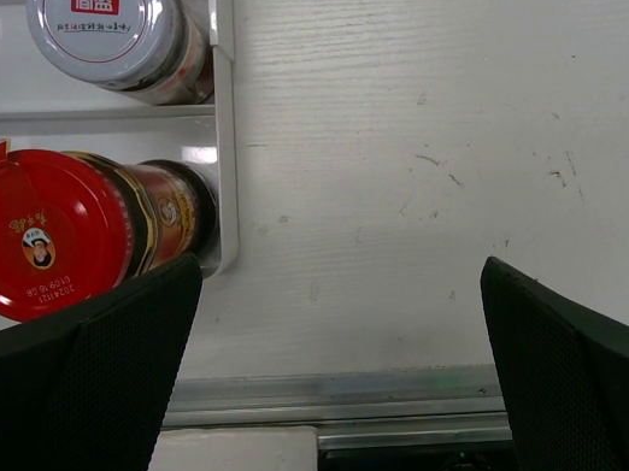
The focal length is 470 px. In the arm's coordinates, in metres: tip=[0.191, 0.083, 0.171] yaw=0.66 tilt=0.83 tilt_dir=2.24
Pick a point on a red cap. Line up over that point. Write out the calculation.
Red cap: pixel (52, 229)
Where the gripper would land: (352, 226)
Gap right in the image ≈ -0.103 m
Gap up in the image ≈ 0.009 m
Image right, in the arm's axes = (cos(yaw), sin(yaw)) = (cos(0.66), sin(0.66)) = (0.790, 0.613)
Image up, in the arm's axes = (-sin(yaw), cos(yaw)) = (-0.613, 0.790)
Move = gap right × image right + gap up × image up = -0.103 × (0.790, 0.613) + 0.009 × (-0.613, 0.790) = (-0.087, -0.056) m
New position = tip + move = (0.191, 0.083) + (-0.087, -0.056) = (0.104, 0.027) m
Length of the move = √((-0.087)² + (-0.056)²) = 0.103 m
Lined up to begin with (within 0.02 m)? 0.103 ≥ 0.02, so no
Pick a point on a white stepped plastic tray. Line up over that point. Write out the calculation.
White stepped plastic tray: pixel (28, 102)
Where the gripper would land: (352, 226)
Gap right in the image ≈ -0.208 m
Gap up in the image ≈ 0.078 m
Image right, in the arm's axes = (cos(yaw), sin(yaw)) = (cos(0.66), sin(0.66)) = (0.790, 0.613)
Image up, in the arm's axes = (-sin(yaw), cos(yaw)) = (-0.613, 0.790)
Move = gap right × image right + gap up × image up = -0.208 × (0.790, 0.613) + 0.078 × (-0.613, 0.790) = (-0.212, -0.066) m
New position = tip + move = (0.191, 0.083) + (-0.212, -0.066) = (-0.021, 0.017) m
Length of the move = √((-0.212)² + (-0.066)²) = 0.222 m
Lined up to begin with (within 0.02 m)? 0.222 ≥ 0.02, so no
